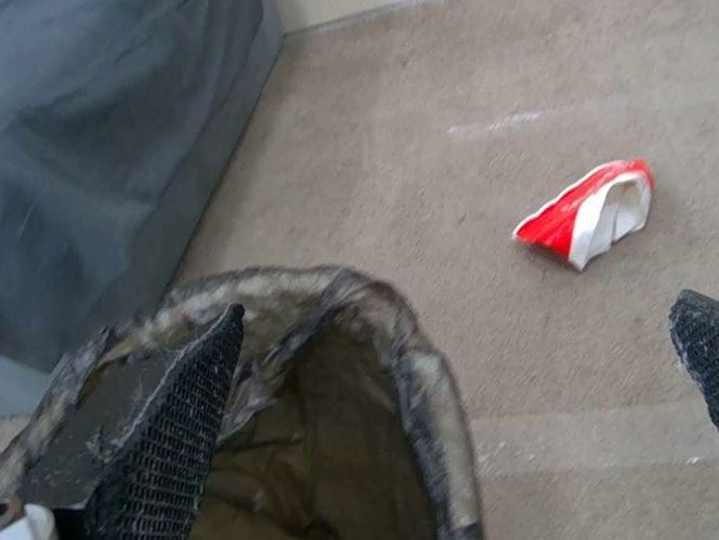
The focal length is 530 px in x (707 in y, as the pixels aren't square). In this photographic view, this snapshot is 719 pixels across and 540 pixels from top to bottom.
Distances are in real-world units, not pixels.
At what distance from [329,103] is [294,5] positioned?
34.7 cm

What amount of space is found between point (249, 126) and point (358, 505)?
0.782 meters

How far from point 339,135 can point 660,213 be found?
0.541 meters

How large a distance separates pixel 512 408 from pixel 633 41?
592mm

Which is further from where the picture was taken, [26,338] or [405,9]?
[405,9]

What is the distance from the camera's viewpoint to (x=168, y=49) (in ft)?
2.552

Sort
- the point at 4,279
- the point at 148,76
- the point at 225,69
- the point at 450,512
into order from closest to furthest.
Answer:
the point at 450,512, the point at 4,279, the point at 148,76, the point at 225,69

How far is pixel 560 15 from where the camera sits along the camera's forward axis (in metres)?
0.979

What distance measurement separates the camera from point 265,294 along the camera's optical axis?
0.306m

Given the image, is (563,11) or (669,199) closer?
(669,199)

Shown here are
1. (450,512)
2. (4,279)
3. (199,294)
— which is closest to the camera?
(450,512)

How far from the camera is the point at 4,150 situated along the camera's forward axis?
1.799 feet

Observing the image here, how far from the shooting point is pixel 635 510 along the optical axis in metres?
0.439

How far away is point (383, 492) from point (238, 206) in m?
0.594

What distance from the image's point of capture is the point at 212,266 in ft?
2.683

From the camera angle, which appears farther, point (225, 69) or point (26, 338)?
point (225, 69)

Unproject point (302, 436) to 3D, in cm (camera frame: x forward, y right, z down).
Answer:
(36.6, -3.7, 8.5)

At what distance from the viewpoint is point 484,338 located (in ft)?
1.977

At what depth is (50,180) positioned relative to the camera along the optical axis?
581 millimetres

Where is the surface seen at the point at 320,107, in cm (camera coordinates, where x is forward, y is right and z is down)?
(104.0, -7.2, -23.5)

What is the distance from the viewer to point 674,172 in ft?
2.130

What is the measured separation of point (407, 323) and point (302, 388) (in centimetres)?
10.5

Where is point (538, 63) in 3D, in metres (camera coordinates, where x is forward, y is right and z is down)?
(0.913, 0.321, -0.275)
